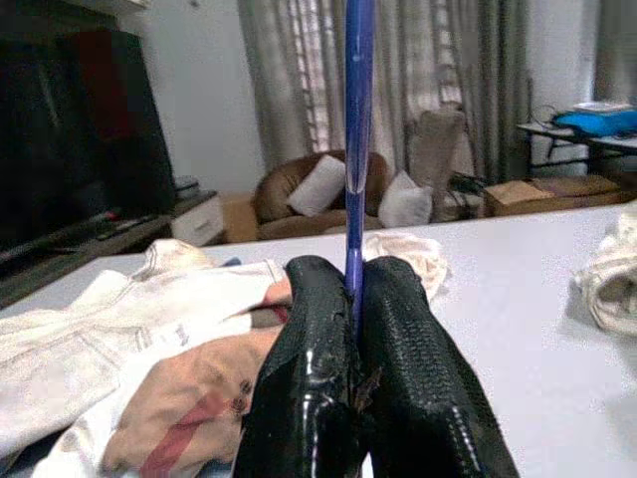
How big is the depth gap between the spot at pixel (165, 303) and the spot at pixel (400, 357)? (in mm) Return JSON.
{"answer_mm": 424}

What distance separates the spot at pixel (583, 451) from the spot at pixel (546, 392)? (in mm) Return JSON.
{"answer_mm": 59}

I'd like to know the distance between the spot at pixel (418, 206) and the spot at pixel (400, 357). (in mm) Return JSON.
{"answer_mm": 1348}

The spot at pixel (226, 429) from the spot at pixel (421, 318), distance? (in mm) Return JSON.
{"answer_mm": 245}

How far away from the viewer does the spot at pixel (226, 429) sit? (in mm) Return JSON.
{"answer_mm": 272}

